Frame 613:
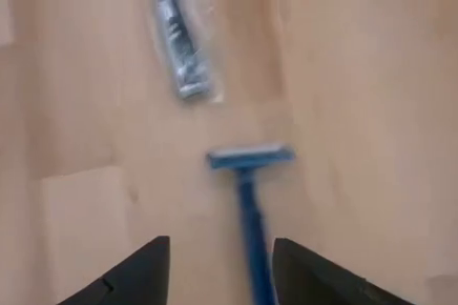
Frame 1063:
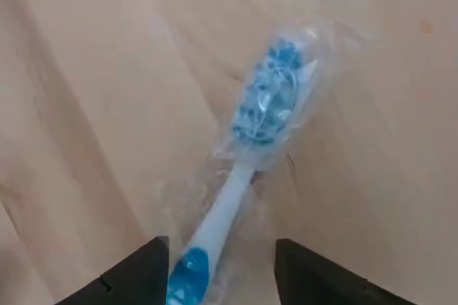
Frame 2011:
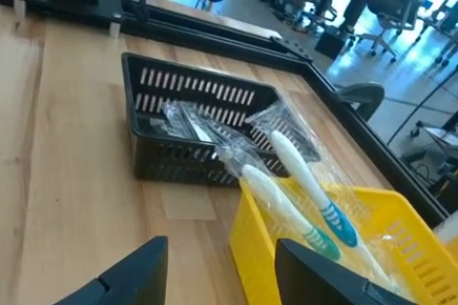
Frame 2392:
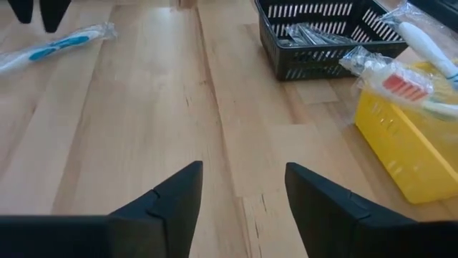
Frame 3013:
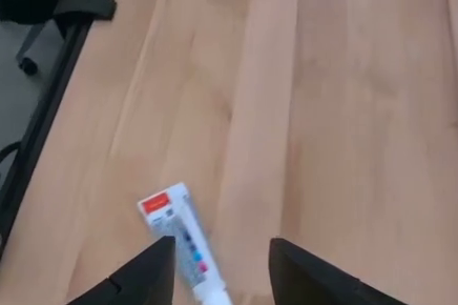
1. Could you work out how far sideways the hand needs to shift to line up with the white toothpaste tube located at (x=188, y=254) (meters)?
left by 0.016m
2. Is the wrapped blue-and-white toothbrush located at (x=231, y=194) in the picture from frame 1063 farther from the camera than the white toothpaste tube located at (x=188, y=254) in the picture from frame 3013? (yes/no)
no
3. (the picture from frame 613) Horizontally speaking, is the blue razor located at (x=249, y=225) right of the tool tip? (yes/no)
yes
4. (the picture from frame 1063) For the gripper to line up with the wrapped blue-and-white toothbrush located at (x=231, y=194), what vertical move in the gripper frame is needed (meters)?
up by 0.016m
